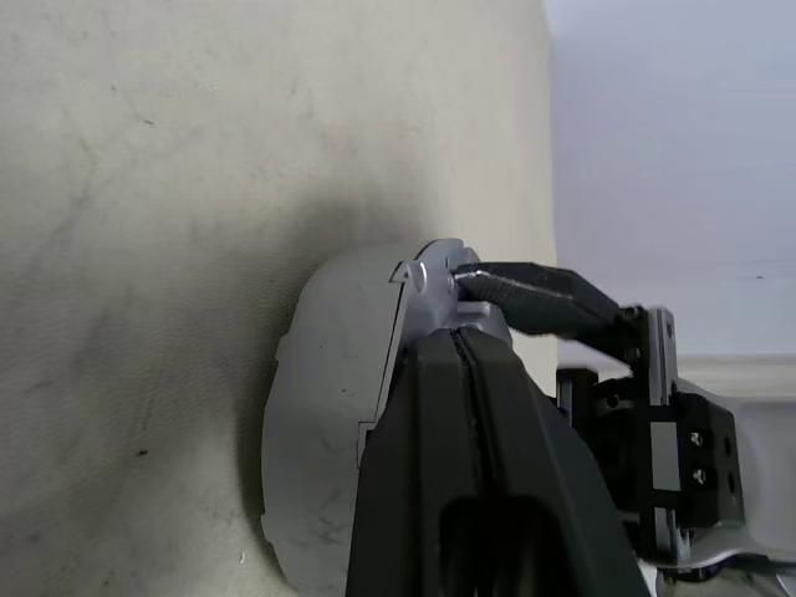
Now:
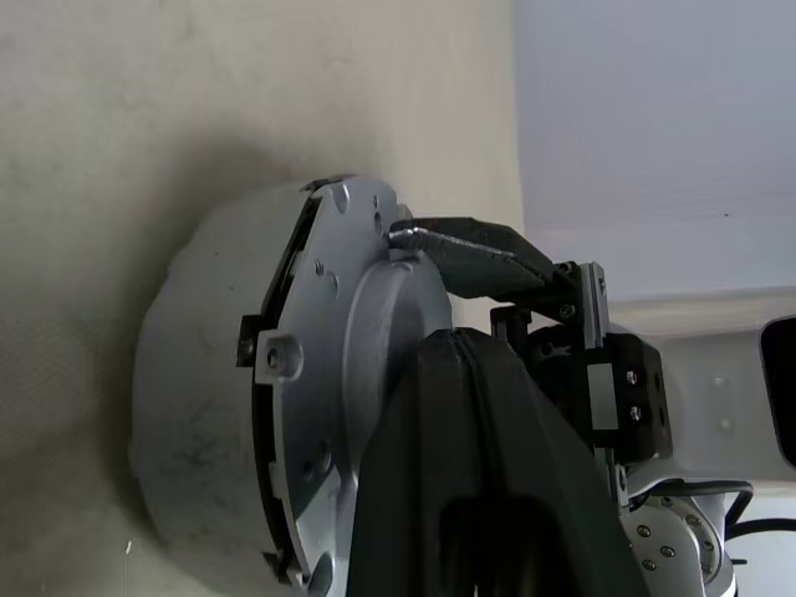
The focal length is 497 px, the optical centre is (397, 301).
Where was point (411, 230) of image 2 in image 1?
moved
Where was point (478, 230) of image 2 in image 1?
moved
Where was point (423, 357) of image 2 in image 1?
on the gripper
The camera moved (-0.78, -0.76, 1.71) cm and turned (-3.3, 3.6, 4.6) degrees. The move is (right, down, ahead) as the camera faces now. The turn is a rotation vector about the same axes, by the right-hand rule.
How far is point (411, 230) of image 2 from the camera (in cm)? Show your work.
Same point in image 1: it moved, so can't triangulate
Depth by eye ~ 11.5 cm
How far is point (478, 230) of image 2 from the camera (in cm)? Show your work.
Same point in image 1: it moved, so can't triangulate
Depth by eye ~ 12.6 cm
